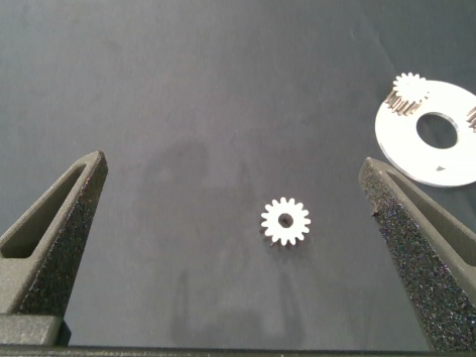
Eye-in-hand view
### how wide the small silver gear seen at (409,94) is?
0.037m.

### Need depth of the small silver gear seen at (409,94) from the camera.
0.386m.

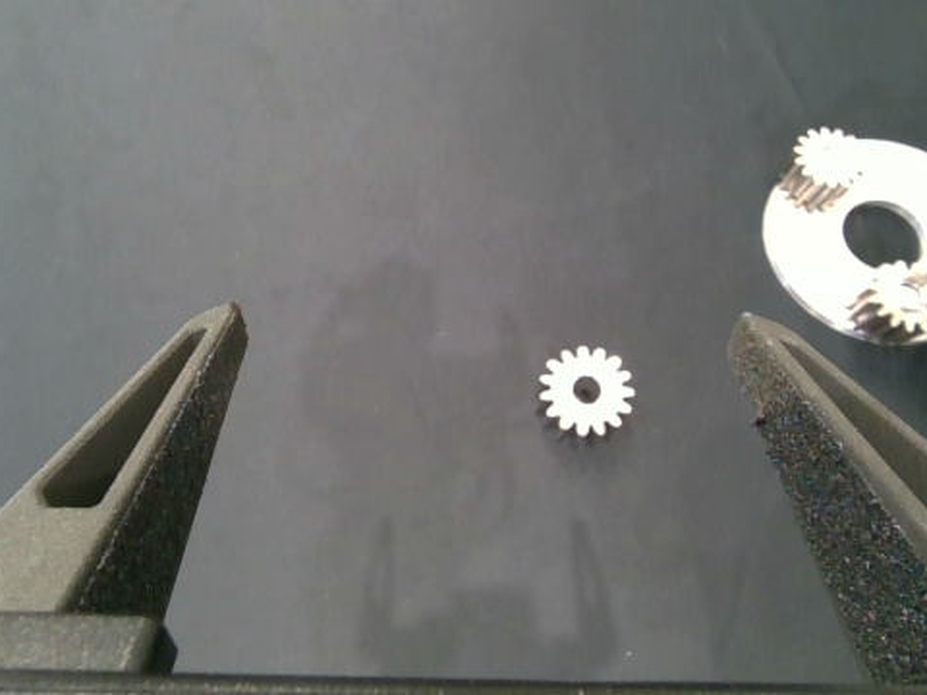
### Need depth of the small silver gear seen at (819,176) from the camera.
0.388m.

